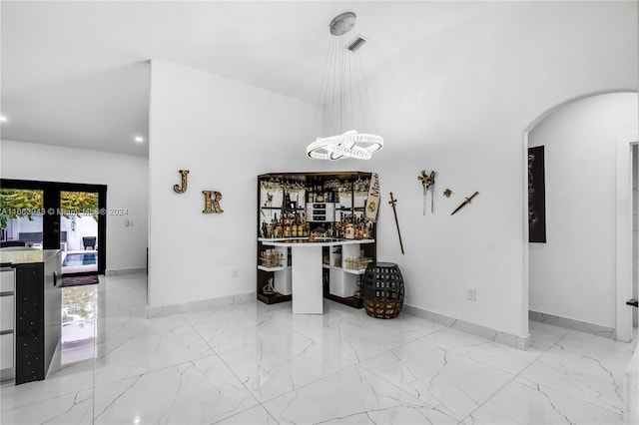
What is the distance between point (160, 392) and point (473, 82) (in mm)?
3922

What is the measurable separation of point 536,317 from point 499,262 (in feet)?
4.08

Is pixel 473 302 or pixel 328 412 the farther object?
pixel 473 302

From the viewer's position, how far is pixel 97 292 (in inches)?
210

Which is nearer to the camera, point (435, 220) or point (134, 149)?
point (435, 220)

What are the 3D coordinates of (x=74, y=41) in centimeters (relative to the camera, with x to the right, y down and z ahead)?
(-266, -186, 337)

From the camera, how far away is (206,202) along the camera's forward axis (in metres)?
4.15

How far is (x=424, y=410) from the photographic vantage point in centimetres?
194

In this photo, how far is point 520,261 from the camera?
2.90m

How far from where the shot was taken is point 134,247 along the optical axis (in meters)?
7.57

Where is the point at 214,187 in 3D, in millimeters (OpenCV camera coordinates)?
(-1441, -348, 4254)

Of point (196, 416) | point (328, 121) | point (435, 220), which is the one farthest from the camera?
point (328, 121)

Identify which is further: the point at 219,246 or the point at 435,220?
the point at 219,246

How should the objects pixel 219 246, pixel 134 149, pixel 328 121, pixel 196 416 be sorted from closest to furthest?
pixel 196 416 → pixel 219 246 → pixel 328 121 → pixel 134 149

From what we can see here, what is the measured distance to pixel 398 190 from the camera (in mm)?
4020

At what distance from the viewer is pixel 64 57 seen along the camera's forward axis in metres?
3.67

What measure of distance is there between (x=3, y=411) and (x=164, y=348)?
1.08 m

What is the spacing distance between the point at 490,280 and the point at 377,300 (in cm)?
120

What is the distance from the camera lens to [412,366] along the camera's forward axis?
98.7 inches

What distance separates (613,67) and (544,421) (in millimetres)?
2573

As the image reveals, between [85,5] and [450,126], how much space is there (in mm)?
3781

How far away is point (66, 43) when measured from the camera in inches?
134

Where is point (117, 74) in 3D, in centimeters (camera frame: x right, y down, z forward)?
(-265, -181, 408)
